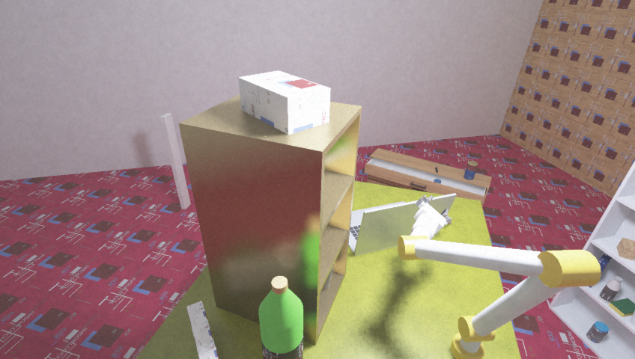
The estimated depth of the box at [284, 101] from the camera is 59cm.
The distance between the camera and the laptop at [388, 224] comes out to 106cm.
The camera is separated from the bottle at [281, 322] by 62cm.
The camera depth at pixel [517, 294] is 60cm.
In camera coordinates, pixel [466, 308] has a depth of 95cm.
Along the camera's viewing axis, pixel [260, 349] is 83cm out.
The distance between the camera and pixel [55, 281] comes out to 206cm.
In the comparison between pixel [338, 267] and pixel [266, 206], the closer to the camera is pixel [266, 206].
